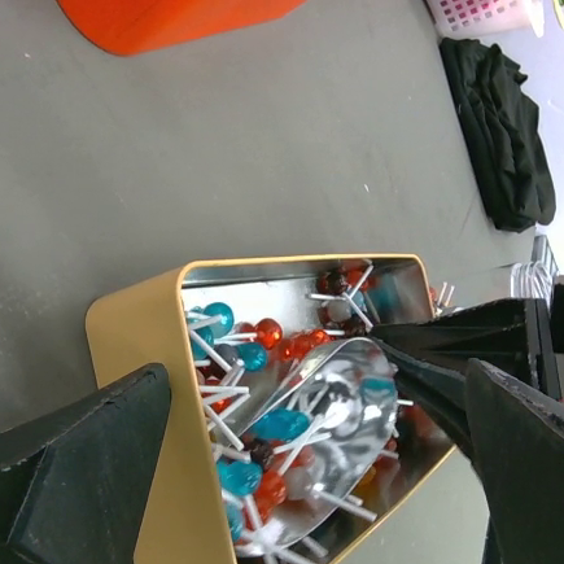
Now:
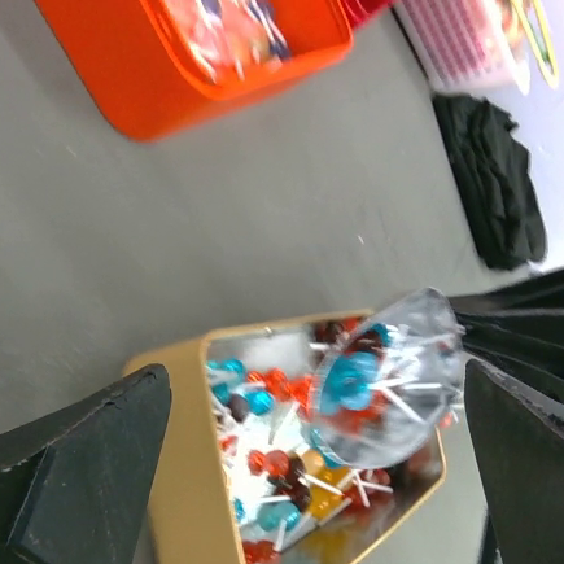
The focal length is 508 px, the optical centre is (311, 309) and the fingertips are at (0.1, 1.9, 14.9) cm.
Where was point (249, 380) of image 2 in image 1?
[239, 331]
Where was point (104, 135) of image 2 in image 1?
[70, 43]
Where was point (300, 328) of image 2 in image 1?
[298, 274]
